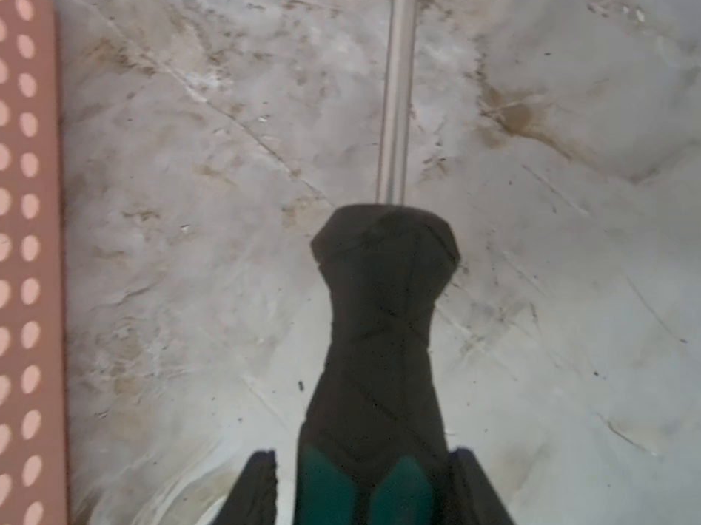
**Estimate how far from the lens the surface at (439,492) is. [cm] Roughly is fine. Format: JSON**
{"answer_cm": 9}

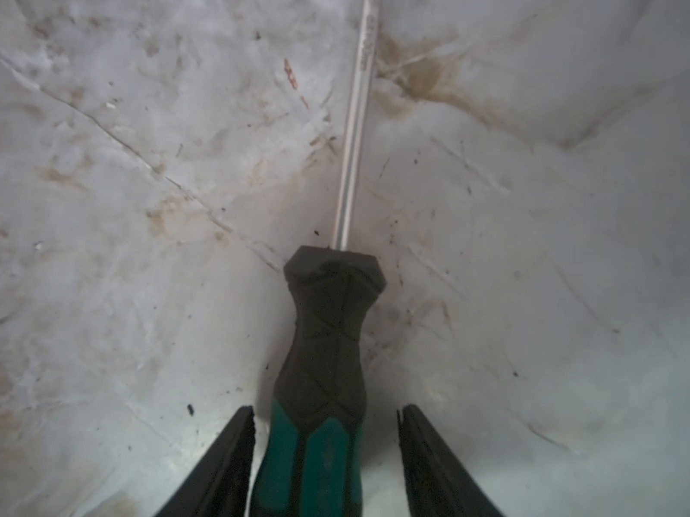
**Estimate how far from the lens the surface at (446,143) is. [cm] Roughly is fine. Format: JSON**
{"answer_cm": 10}

